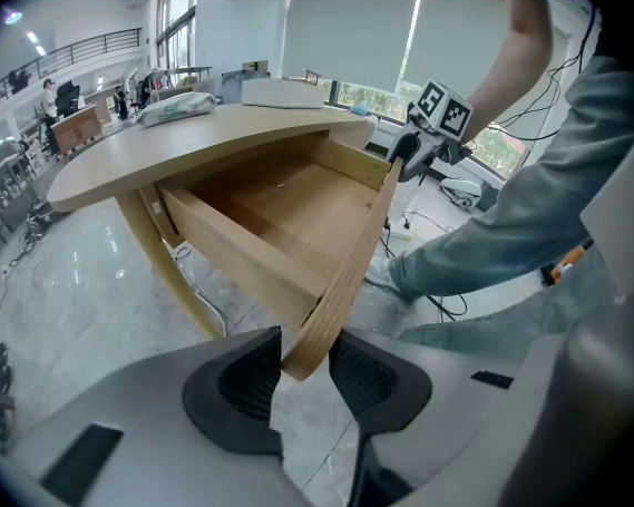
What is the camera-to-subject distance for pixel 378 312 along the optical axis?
0.56 metres

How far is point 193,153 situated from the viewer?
11.9 centimetres

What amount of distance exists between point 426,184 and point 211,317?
6.508ft

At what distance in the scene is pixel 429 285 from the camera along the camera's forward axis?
0.45m

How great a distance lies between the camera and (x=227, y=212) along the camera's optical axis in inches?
8.83

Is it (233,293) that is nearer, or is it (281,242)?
(281,242)

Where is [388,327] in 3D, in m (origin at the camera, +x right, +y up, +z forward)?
(0.246, -0.252, 0.536)

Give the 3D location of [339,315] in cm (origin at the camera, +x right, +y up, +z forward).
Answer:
(1.3, -3.7, 9.7)

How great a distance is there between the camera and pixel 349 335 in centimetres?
8.7

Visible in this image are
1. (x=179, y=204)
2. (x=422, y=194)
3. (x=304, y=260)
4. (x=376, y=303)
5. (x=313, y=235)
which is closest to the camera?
(x=179, y=204)

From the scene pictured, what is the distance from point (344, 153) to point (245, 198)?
245 mm

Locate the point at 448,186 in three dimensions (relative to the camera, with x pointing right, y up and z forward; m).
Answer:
(1.337, 0.653, 1.400)

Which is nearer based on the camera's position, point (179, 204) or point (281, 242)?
point (179, 204)

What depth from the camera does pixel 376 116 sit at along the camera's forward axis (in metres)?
1.39

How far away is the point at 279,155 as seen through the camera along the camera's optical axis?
0.37 m

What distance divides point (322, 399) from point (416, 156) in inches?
23.83

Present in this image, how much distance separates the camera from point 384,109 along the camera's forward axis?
1684 millimetres

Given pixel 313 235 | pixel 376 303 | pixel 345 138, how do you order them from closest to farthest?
pixel 313 235
pixel 345 138
pixel 376 303

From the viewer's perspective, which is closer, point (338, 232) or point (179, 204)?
point (179, 204)

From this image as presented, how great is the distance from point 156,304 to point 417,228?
1.29 metres

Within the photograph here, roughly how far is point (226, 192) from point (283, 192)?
99 mm

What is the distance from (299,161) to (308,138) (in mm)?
59

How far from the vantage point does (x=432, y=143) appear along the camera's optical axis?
0.23 metres
